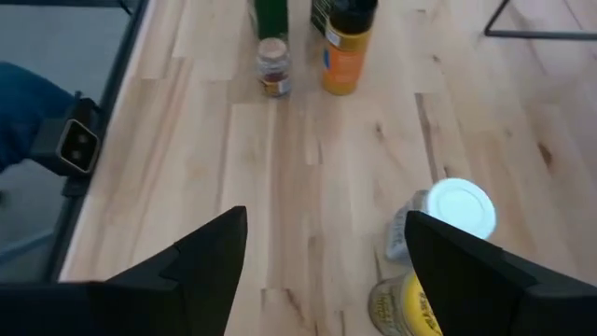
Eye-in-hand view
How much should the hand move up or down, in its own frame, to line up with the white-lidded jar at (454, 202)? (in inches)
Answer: The gripper should go 1.3in down.
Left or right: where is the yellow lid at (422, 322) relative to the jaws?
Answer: From what I can see, right.
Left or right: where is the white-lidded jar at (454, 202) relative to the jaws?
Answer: From what I can see, right.
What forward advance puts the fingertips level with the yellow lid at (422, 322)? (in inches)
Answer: It's 1.3in.
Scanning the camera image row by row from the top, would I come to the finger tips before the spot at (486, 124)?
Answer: No.
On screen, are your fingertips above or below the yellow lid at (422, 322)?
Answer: The fingertips appear above the yellow lid at (422, 322) in the photo.
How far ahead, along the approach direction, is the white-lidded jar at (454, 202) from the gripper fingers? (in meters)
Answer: Approx. 0.084m.
